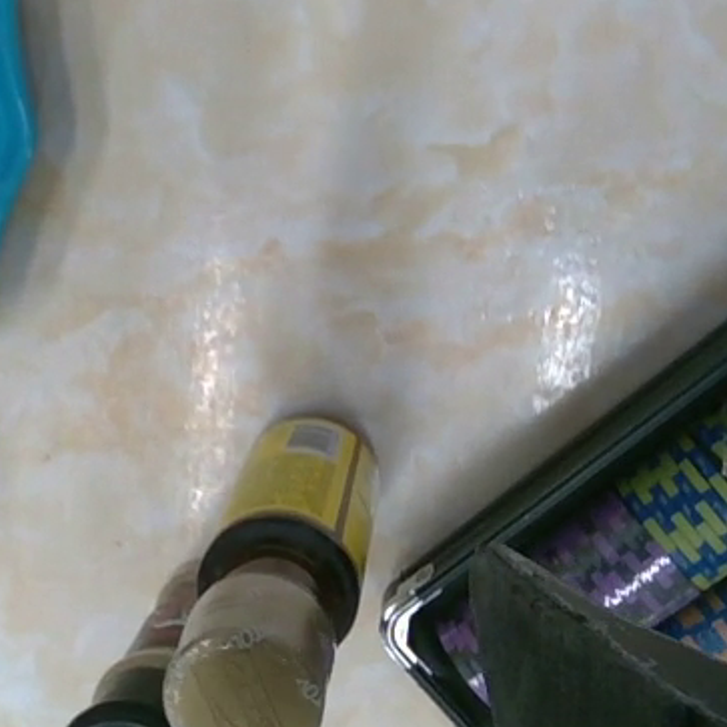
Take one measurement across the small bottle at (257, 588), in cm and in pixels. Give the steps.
Real span ≈ 3.5 cm
Endpoints: (201, 570), (353, 620)
Apparent span = √((353 - 201)² + (620 - 570)²) = 160 px
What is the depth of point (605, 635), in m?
0.099
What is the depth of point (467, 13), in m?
0.256
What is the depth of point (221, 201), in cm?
28.0
